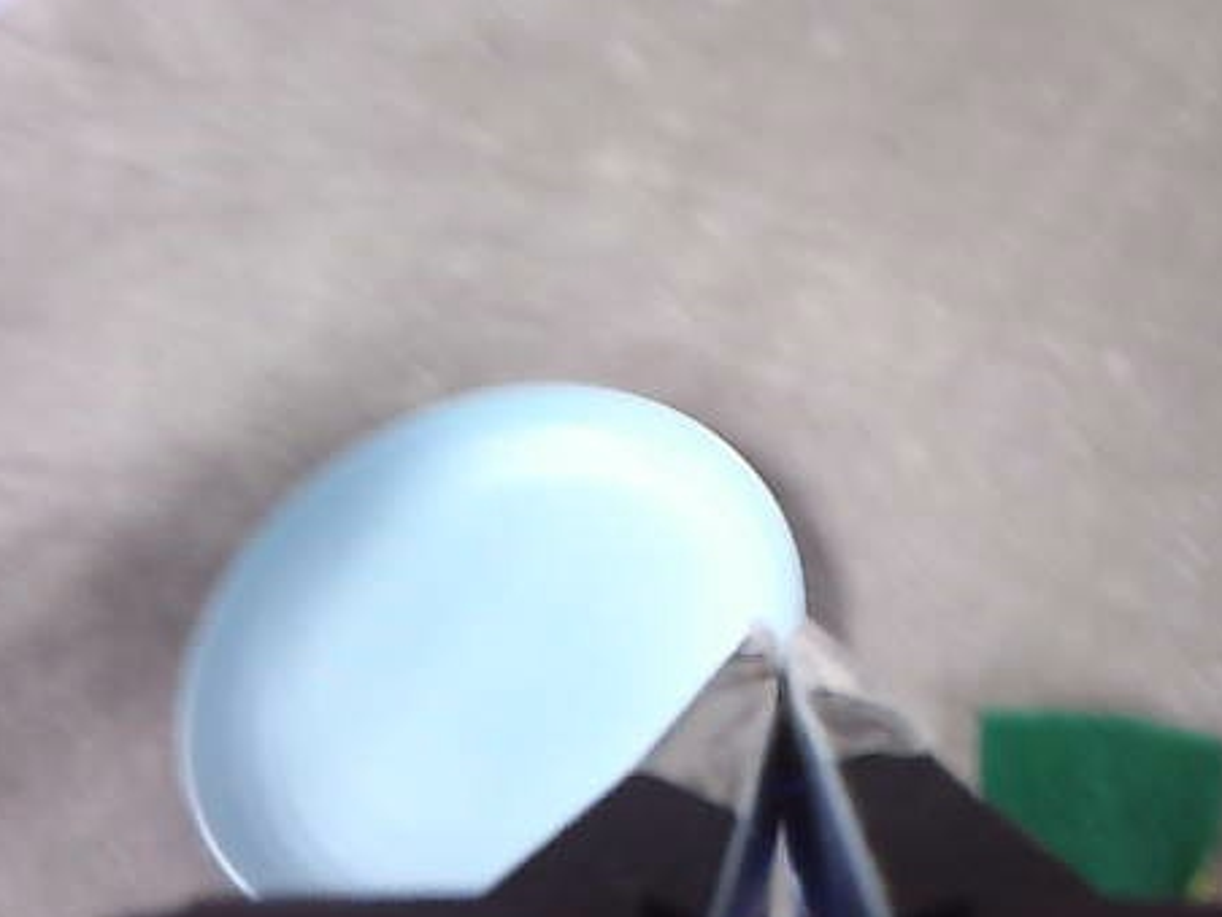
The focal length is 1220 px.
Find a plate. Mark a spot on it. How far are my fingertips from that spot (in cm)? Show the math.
Where the fingertips would meet: pixel (782, 662), depth ≈ 13.4 cm
Plate: pixel (482, 620), depth ≈ 41.7 cm
Ahead = object depth − fingertip depth = 41.7 − 13.4 = 28.3 cm
Right of the fingertips ≈ -10.3 cm
Down from the fingertips ≈ 4.1 cm
Straight-line distance = √(ahead² + right² + down²) = √(28.3² + (-10.3)² + 4.1²) = 30.4 cm
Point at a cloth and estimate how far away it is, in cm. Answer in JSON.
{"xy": [1109, 799], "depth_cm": 31.7}
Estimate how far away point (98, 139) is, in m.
0.639
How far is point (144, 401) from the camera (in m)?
0.511
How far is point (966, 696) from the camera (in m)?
0.380
